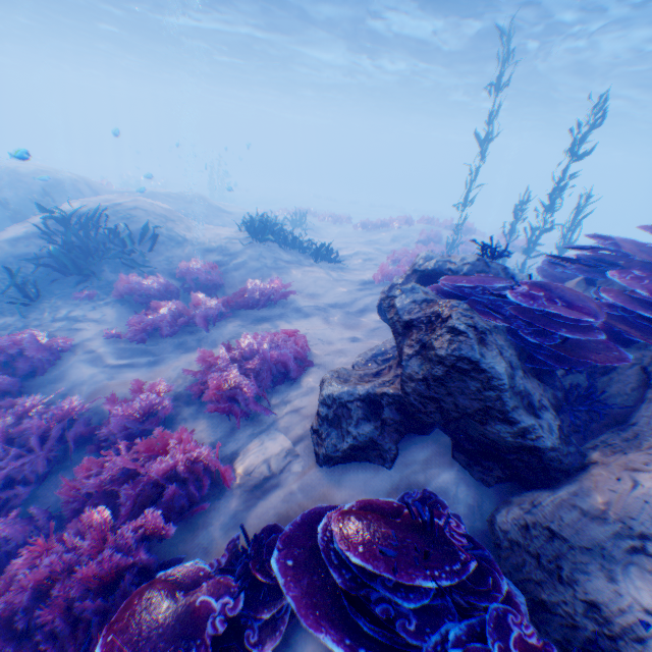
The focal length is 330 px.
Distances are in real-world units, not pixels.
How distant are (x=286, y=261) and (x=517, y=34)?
19.5 meters

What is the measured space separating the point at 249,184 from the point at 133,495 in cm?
5863

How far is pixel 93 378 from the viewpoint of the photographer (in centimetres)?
603

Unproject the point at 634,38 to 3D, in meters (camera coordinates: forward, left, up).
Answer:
(16.55, -15.64, 14.61)

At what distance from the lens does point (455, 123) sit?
4962cm

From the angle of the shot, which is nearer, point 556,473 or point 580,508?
point 580,508

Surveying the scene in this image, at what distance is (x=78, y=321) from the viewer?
7148 millimetres

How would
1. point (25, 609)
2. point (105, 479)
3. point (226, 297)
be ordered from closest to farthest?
point (25, 609) < point (105, 479) < point (226, 297)

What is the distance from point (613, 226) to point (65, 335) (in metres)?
104

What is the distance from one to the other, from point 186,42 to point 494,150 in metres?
76.8

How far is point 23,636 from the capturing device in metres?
3.22

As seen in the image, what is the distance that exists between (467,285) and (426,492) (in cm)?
273

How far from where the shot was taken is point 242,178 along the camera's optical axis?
213ft

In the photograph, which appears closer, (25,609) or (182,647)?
(182,647)

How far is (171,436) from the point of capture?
4613 mm

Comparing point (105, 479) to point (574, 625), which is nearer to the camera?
point (574, 625)

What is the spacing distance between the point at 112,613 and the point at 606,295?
20.9ft

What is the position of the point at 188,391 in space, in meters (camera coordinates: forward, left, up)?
(5.94, 2.50, -1.20)

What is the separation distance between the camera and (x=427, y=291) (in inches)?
173

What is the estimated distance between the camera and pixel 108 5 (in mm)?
22109

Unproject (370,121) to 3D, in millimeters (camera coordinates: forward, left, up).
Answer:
(60656, -8245, 38005)

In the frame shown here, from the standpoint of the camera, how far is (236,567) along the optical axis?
3.19m

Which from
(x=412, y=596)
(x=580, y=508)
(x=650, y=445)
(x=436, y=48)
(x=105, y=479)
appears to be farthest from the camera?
(x=436, y=48)
